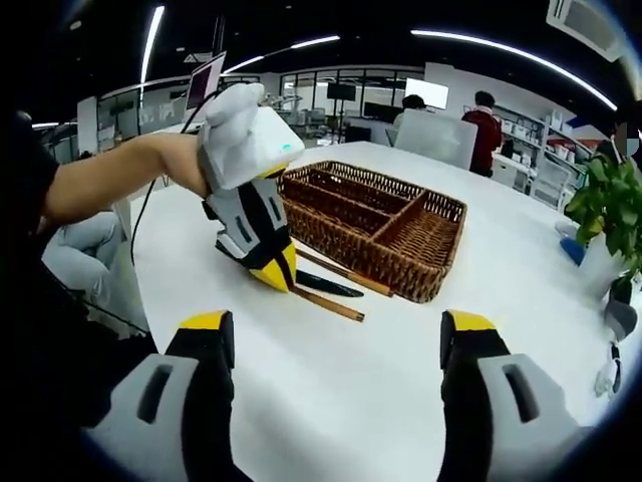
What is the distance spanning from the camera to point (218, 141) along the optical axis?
12.3 centimetres

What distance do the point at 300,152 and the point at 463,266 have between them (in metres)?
0.29

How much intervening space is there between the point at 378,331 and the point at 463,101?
5.46m

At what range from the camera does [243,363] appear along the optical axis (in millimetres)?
143

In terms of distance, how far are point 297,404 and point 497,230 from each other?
1.651 ft

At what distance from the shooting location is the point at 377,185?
48.3 cm

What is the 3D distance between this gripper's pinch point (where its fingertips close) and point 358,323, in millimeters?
79

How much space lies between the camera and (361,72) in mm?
4715

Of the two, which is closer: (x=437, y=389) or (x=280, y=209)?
(x=437, y=389)

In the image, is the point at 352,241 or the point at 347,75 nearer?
the point at 352,241

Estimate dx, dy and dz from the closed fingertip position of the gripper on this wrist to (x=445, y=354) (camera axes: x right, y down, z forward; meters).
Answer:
(0.043, 0.007, -0.051)

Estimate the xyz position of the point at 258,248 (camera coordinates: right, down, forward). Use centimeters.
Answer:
(-6.9, 2.3, 18.9)

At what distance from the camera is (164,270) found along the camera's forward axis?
22.5 centimetres

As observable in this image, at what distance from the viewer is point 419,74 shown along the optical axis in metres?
4.12

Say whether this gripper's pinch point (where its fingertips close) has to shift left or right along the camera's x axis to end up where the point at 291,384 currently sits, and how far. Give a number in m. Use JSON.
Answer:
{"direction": "left", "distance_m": 0.044}

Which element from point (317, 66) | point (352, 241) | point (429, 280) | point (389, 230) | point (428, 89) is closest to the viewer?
point (429, 280)

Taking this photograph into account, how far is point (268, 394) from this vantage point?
4.80 inches

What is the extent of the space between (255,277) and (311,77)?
21.040ft

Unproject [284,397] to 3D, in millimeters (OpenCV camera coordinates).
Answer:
(-38, 135, 122)

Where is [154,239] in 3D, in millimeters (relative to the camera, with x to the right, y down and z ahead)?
(-315, 27, 279)

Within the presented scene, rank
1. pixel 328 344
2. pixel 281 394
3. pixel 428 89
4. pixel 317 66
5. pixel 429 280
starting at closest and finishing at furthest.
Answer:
1. pixel 281 394
2. pixel 328 344
3. pixel 429 280
4. pixel 428 89
5. pixel 317 66

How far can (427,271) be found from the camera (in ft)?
0.67

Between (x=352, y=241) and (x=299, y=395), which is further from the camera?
(x=352, y=241)

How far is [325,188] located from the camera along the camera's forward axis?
0.47m

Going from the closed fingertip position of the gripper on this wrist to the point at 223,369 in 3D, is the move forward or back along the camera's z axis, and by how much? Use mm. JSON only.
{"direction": "back", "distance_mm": 66}

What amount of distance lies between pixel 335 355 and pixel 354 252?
0.13 m

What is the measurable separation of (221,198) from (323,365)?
0.17m
